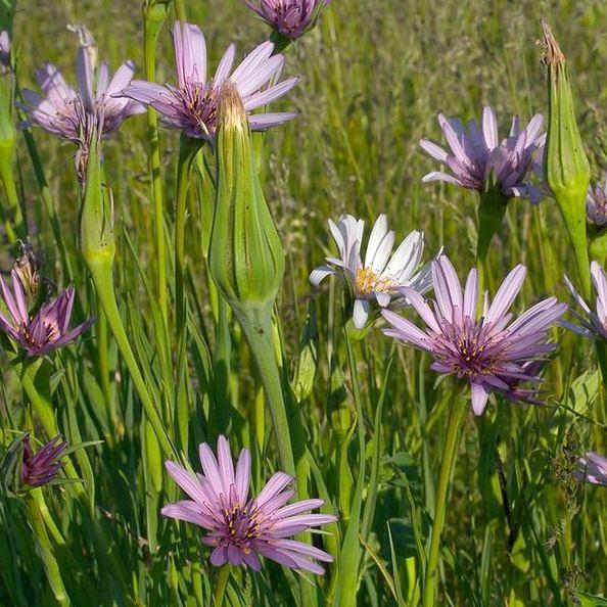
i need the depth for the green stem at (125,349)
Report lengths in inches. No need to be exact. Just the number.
18

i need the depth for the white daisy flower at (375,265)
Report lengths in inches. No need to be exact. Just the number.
22

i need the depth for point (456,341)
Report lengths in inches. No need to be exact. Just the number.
19

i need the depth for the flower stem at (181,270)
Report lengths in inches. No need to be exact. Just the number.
20

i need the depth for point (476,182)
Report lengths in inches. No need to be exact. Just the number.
21

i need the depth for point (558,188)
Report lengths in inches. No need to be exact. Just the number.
19

